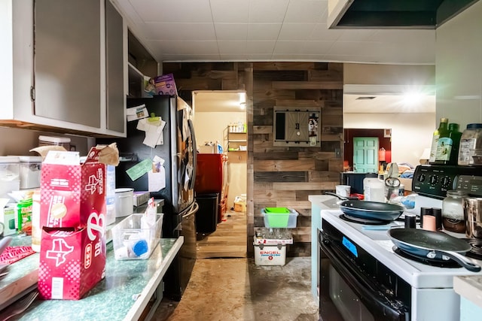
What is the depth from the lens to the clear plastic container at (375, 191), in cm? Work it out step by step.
Edge pixels: (374, 177), (374, 201)
True span across the view ≈ 16.2 cm
Span in pixels = 201 - 177 = 24 px
Focal length ≈ 250 px
Distance = focal length · true span / span in pixels = 250 · 16.2 / 24 = 168.8 cm
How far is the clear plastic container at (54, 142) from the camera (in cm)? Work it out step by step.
Edge pixels: (38, 139), (70, 144)
True span across the view ≈ 21.4 cm
Span in pixels = √((70 - 38)² + (144 - 139)²) = 32 px
Distance = focal length · true span / span in pixels = 250 · 21.4 / 32 = 167.2 cm
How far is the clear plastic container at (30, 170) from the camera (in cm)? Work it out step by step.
Edge pixels: (29, 155), (29, 189)
True span across the view ≈ 18.4 cm
Span in pixels = 189 - 155 = 34 px
Distance = focal length · true span / span in pixels = 250 · 18.4 / 34 = 135.3 cm
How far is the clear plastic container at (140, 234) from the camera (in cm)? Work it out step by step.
Edge pixels: (112, 236), (160, 236)
True span across the view ≈ 19.2 cm
Span in pixels = 160 - 112 = 48 px
Distance = focal length · true span / span in pixels = 250 · 19.2 / 48 = 100.0 cm
